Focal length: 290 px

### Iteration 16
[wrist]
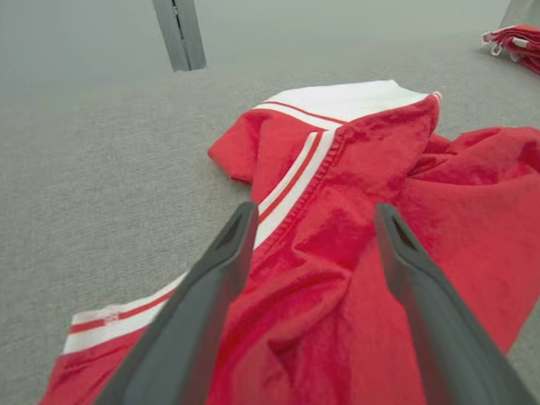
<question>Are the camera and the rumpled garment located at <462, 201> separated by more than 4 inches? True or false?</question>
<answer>true</answer>

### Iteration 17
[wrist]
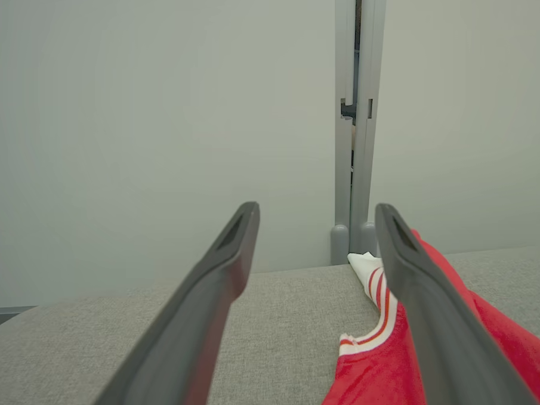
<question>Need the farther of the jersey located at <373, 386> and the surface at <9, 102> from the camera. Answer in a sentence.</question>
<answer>Of the jersey located at <373, 386> and the surface at <9, 102>, the camera is farther from the surface at <9, 102>.</answer>
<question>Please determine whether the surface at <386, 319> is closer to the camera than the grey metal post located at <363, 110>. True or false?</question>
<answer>true</answer>
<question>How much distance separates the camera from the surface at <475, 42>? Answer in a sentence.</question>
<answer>The estimated depth of the surface at <475, 42> from the camera is 17.7 inches.</answer>
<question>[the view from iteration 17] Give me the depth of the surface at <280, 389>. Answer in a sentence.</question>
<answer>The z-distance from the camera to the surface at <280, 389> is 8.1 inches.</answer>
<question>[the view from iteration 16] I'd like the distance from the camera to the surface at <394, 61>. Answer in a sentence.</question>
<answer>As far as I can tell, the surface at <394, 61> is 14.5 inches from the camera.</answer>
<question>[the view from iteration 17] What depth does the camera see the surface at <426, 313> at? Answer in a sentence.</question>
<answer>The surface at <426, 313> is at a depth of 2.5 inches.</answer>
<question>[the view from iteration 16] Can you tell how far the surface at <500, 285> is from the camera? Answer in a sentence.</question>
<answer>As far as I can tell, the surface at <500, 285> is 5.6 inches from the camera.</answer>
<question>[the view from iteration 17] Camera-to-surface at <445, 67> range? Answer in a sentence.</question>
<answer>The surface at <445, 67> is at a depth of 18.5 inches.</answer>
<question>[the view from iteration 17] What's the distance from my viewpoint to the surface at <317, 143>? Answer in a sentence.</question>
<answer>The z-distance from the camera to the surface at <317, 143> is 21.4 inches.</answer>
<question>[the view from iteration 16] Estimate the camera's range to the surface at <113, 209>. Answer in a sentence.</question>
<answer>Looking through the camera, the surface at <113, 209> is about 8.3 inches away.</answer>
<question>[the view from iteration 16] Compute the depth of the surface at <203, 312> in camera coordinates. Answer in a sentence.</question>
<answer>The surface at <203, 312> lies at roughly 2.7 inches from the camera.</answer>
